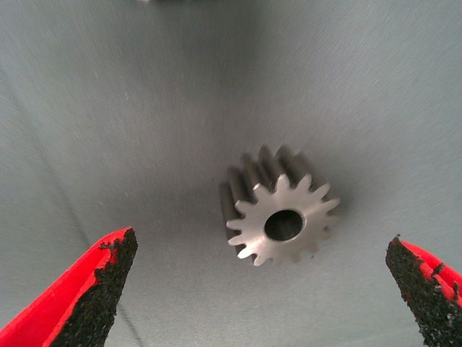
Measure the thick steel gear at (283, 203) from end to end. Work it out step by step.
Physical size: about 4.1 cm
Opposite edges: (222, 210), (331, 198)
Apparent size = sqrt((331 - 222)^2 + (210 - 198)^2) = 110 px
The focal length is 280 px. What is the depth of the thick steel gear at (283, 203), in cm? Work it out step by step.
Depth = focal length * physical size / apparent size = 280 * 4.1 / 110 = 10.4 cm
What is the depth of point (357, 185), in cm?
13.3
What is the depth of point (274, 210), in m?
0.100
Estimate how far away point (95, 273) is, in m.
0.073
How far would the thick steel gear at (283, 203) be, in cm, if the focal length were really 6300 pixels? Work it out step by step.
Depth = focal length * physical size / apparent size = 6300 * 4.1 / 110 = 234.8 cm
